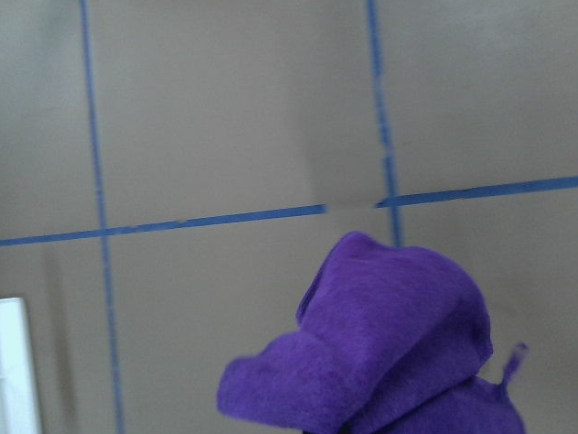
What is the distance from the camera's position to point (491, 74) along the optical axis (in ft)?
1.283

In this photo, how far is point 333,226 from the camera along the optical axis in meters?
0.452

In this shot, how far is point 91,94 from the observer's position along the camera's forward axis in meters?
0.587

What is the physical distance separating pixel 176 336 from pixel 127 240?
143 millimetres

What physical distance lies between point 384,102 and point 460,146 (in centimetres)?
8.7

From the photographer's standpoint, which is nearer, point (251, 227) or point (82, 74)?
point (251, 227)

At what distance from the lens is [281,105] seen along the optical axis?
1.557ft

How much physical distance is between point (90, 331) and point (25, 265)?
0.160m

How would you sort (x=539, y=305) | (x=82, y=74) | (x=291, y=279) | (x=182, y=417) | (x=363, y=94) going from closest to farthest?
(x=539, y=305) < (x=363, y=94) < (x=291, y=279) < (x=182, y=417) < (x=82, y=74)

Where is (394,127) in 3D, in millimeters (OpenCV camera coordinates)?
(106, -90, 426)

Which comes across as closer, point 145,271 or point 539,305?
point 539,305

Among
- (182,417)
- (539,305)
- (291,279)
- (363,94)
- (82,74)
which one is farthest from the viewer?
(82,74)

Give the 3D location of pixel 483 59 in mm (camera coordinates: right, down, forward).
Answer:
(182, -148, 394)

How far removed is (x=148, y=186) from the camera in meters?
0.549

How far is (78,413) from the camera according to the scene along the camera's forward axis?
0.599 meters

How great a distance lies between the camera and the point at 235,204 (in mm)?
498

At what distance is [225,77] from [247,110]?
0.169 ft

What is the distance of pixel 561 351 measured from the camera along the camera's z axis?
370 mm

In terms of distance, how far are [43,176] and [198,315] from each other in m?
0.329

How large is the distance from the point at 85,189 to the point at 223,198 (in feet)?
0.739

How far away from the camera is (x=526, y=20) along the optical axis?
38.0 cm

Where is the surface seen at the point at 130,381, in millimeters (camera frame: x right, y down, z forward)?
(-210, 218, 562)

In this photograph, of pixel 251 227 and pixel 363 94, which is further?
pixel 251 227
